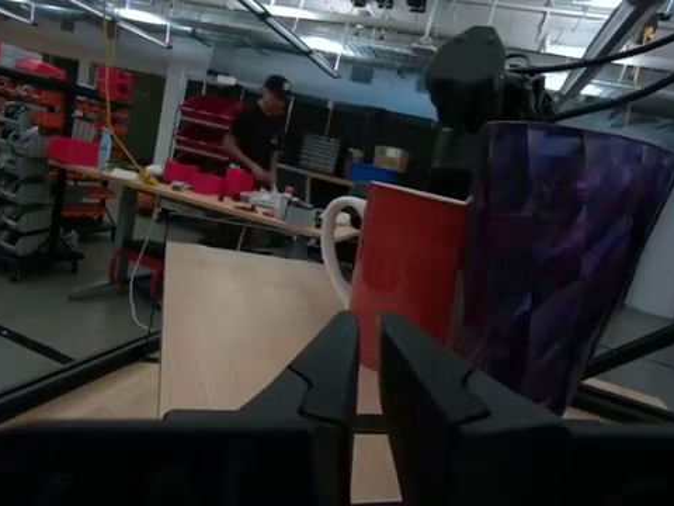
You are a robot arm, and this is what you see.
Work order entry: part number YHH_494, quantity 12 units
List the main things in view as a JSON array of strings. ["black gripper", "red mug with white handle", "purple faceted container", "light wooden surface", "person in a dark cap", "workbench", "red bins", "grey bins", "cardboard box", "blue bin", "ceiling lights"]
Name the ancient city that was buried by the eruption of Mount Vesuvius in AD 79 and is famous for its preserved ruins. The city was Pompeii.
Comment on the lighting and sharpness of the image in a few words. Dim lighting, slightly soft focus.
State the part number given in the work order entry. The part number is YHH_494.
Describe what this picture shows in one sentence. A black gripper points toward a red mug with a white handle and a dark purple faceted container on a light wooden surface, while a person in a dark cap stands at a workbench in the background of a workshop.
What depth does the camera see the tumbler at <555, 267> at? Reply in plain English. Estimated at 20.4 cm.
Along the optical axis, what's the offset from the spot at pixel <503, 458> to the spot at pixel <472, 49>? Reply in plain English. by 32.7 cm
